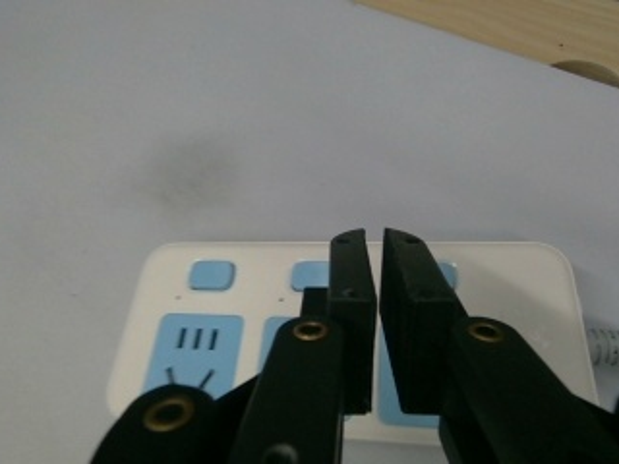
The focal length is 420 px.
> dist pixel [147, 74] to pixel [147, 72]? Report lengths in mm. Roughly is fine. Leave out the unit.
2
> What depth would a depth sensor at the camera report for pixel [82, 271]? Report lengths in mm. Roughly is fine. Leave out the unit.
220
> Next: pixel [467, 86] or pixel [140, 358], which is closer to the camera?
pixel [140, 358]
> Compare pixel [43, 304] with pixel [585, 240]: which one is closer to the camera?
pixel [585, 240]
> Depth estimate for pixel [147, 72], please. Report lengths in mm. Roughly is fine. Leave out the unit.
285
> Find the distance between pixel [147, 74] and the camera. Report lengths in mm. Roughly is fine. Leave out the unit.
285
